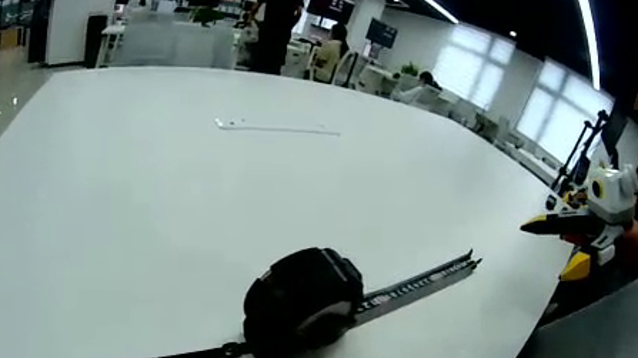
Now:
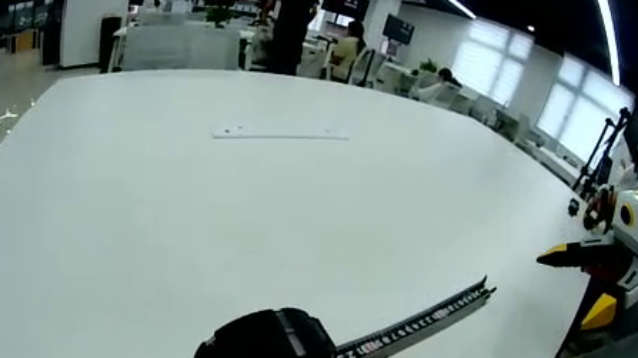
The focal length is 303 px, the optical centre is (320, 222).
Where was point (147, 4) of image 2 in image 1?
[132, 4]
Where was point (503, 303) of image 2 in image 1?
[489, 271]
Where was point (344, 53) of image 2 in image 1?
[327, 56]
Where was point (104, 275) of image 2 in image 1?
[130, 240]
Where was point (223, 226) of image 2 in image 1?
[238, 200]
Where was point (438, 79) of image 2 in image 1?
[419, 82]
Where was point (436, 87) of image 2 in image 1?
[417, 90]
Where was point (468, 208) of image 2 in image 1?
[452, 196]
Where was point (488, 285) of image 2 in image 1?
[474, 257]
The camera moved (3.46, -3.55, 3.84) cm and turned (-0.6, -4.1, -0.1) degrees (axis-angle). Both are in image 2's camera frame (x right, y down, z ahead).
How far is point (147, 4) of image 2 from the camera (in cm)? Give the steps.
In image 1: (132, 4)
Lens distortion: too large to triangulate
Depth: about 362.2 cm
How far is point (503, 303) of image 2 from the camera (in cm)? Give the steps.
In image 1: (489, 271)
Lens distortion: too large to triangulate
Depth: about 34.9 cm
